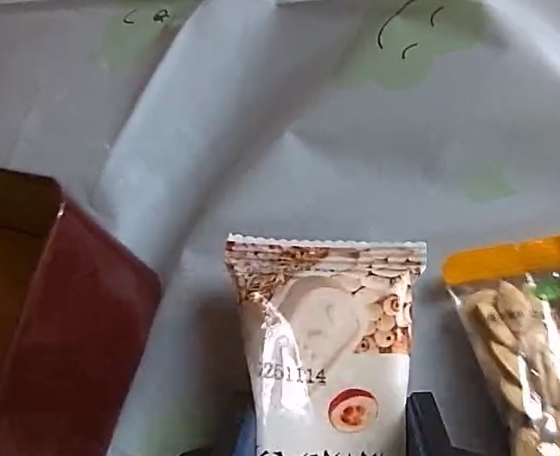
[request] Estimate, in the real 3D scene, the distance from the spot at pixel (203, 314) to the spot at pixel (450, 144). (Unit: centimetres) Roughly is fine.
[reply] Approximately 8 cm.
[request] Quick one: the spot at pixel (203, 314) nearer the lens than the spot at pixel (152, 66)? (Y/N)
[reply] Y
[request] Distance from the spot at pixel (428, 199) to the spot at pixel (395, 29) (centimetres)? Roughly is fine.
[reply] approx 6 cm
[request] Length of the straight line joining the spot at pixel (52, 134) and the spot at pixel (310, 234) (centimetres)? Roughly is fine.
[reply] roughly 12 cm
